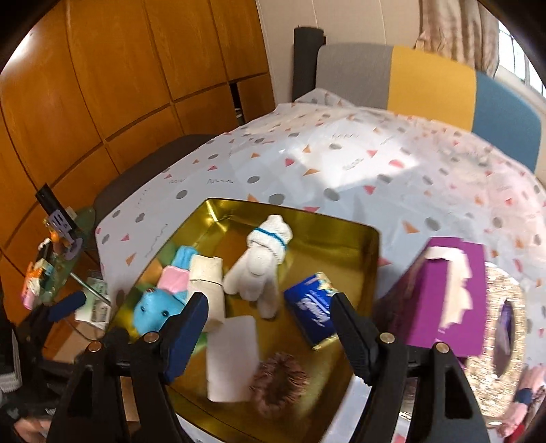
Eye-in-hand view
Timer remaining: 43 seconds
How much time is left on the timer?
43 seconds
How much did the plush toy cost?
I can't tell the plush toy's price from the photo.
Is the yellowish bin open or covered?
The bin is open at the top.
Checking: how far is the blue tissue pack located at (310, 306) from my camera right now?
20.8 cm or so.
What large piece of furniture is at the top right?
A bed
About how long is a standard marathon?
About 42.2 kilometres
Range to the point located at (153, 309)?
Looks like 20.3 cm.
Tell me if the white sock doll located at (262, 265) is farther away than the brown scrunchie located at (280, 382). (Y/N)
Y
